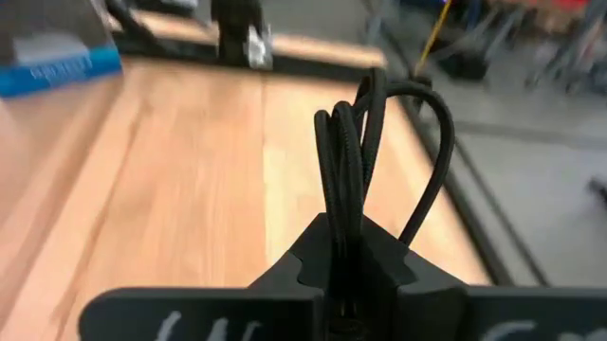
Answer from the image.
Tell me the distance from the viewpoint to pixel x=304, y=251. A rough figure will do.
7 centimetres
Say the depth of pixel x=475, y=183. A rough figure will do.
181 centimetres
the depth at pixel x=120, y=280? A rough figure will do.
31 centimetres
Which one is farther, camera-wise: pixel x=83, y=63 or pixel x=519, y=17?
pixel x=519, y=17
Quick sanity check: pixel x=557, y=33 more than 100 centimetres out from the camera?
yes
